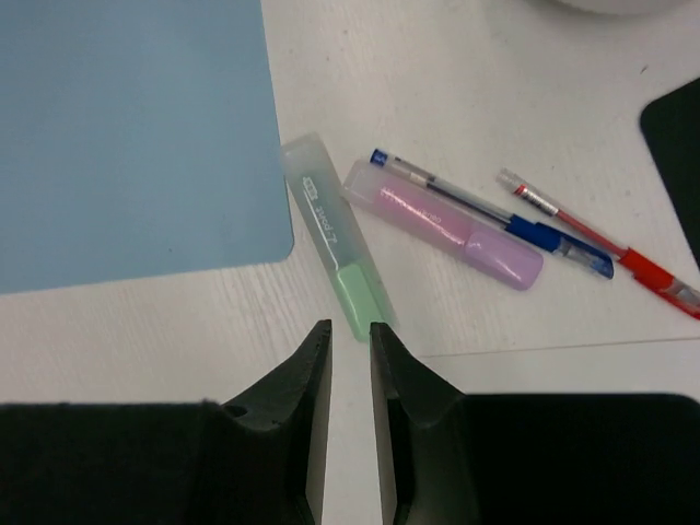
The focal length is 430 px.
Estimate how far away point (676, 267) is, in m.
0.24
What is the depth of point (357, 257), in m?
0.23
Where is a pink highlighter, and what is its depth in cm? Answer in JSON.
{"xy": [407, 207], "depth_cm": 23.0}
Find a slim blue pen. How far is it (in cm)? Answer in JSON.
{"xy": [543, 235], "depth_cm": 23.5}
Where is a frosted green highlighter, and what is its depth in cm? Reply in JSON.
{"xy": [312, 177], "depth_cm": 23.1}
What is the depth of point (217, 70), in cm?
23.7
